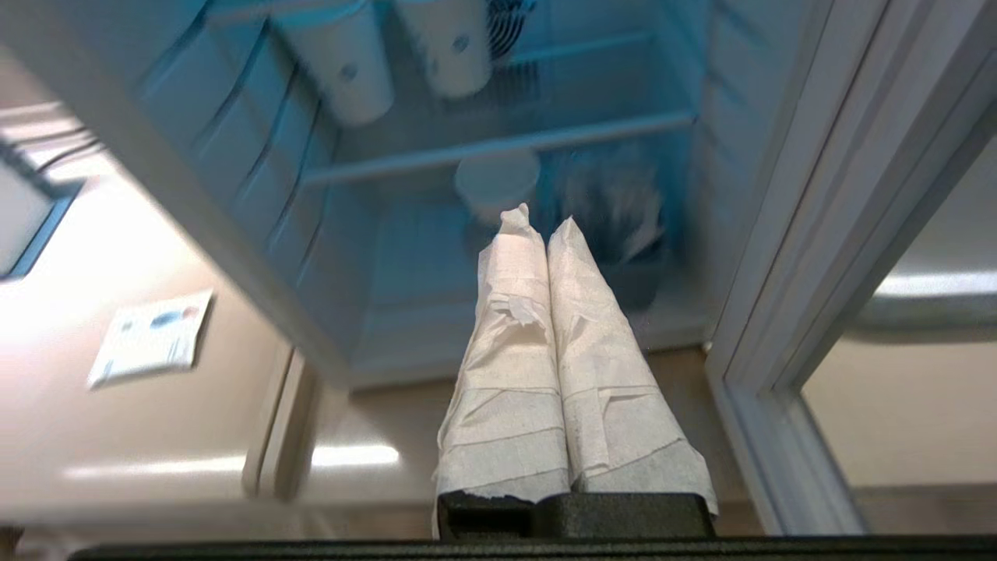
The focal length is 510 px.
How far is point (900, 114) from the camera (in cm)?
18.5
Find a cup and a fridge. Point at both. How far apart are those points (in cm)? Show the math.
Cup: at (458, 51), depth ≈ 38.0 cm
Fridge: at (787, 110), depth ≈ 25.2 cm
Offset in the image plane ≈ 19.6 cm
Depth offset = 38.0 - 25.2 = 12.8 cm
Distance = sqrt(offset in the image plane^2 + depth offset^2) = sqrt(19.6^2 + 12.8^2) = 23.4 cm
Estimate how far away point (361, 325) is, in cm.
47.6
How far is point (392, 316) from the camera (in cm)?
47.9
